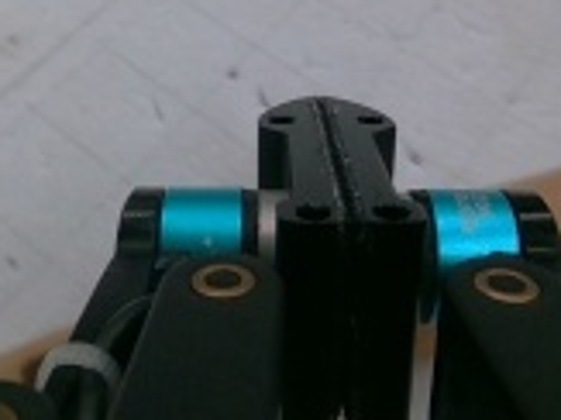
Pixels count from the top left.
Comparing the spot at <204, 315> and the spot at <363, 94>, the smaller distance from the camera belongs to the spot at <204, 315>.
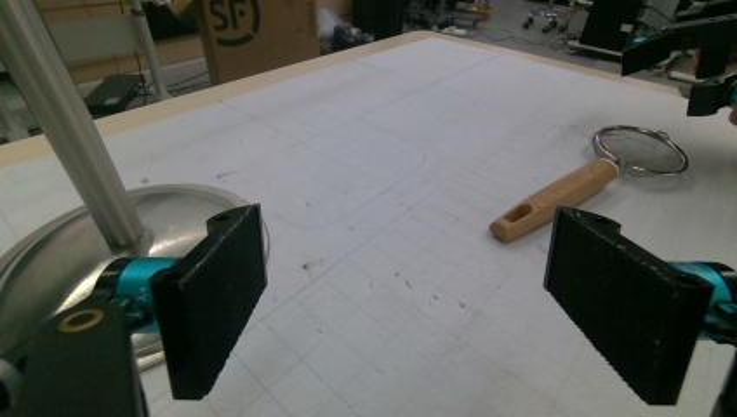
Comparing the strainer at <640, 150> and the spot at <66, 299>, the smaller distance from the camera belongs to the spot at <66, 299>.
